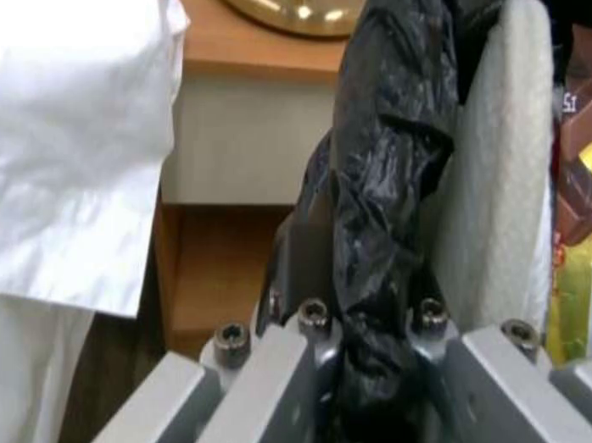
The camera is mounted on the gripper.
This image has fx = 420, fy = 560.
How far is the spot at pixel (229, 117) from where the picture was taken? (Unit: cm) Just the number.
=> 44.4
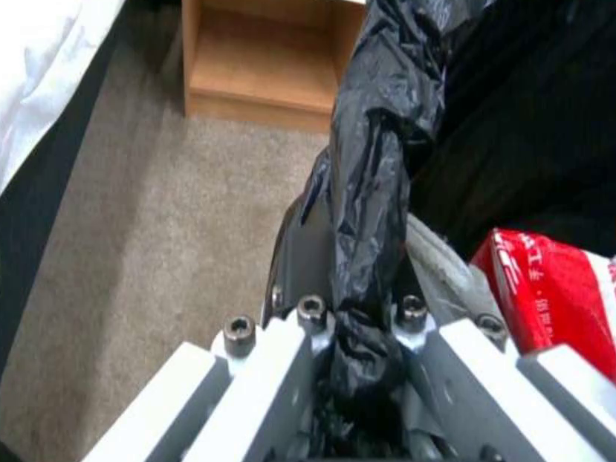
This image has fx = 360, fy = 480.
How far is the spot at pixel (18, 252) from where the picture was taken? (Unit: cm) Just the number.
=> 37.1
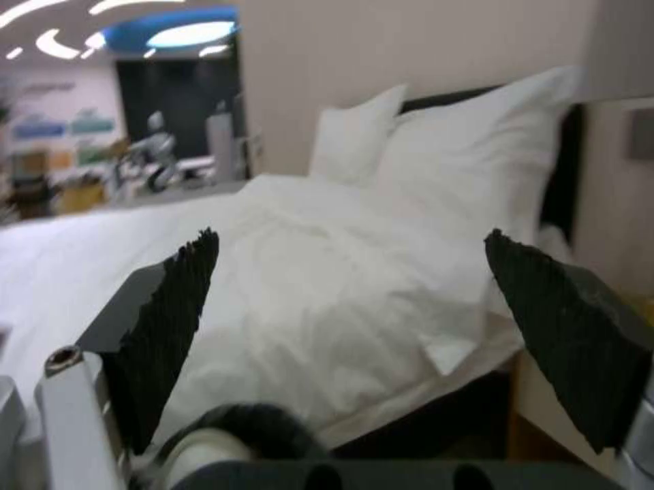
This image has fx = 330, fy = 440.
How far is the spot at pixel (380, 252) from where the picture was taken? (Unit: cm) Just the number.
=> 74.7
